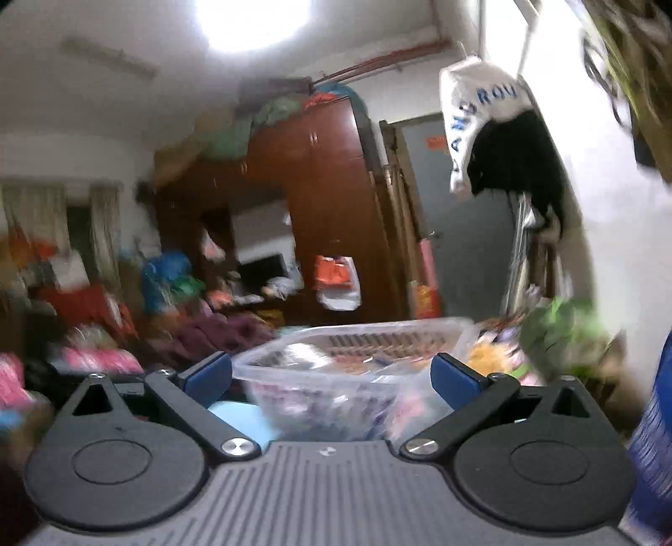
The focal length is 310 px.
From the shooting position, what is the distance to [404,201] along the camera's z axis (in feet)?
8.723

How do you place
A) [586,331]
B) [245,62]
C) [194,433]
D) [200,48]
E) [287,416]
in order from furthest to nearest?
1. [245,62]
2. [200,48]
3. [586,331]
4. [287,416]
5. [194,433]

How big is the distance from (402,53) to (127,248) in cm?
381.1

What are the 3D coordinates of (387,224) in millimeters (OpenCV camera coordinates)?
(420, -470, 2467)

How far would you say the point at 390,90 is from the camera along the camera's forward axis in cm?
265.7

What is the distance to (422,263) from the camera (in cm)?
264.4

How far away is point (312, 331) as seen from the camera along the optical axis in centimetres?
51.1

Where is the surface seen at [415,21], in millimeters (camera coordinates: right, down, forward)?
(765, -2477, 2116)

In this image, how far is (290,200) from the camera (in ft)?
8.748

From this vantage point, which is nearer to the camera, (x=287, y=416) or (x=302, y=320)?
(x=287, y=416)

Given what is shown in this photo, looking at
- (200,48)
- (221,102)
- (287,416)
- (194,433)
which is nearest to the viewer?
(194,433)

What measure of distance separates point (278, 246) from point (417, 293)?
61.37 inches

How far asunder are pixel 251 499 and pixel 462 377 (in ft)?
0.276

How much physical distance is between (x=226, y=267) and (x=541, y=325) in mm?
3219

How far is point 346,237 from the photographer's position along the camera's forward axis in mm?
2510

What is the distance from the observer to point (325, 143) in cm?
246.1

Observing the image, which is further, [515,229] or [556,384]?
[515,229]

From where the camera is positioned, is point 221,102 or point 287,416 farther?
point 221,102

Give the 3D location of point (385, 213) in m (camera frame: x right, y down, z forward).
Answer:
(0.418, -0.572, 2.504)

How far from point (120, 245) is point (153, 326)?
47.26 inches

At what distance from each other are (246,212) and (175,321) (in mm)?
1420

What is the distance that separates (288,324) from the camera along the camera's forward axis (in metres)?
2.839

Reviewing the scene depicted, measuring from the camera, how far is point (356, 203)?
2.437m
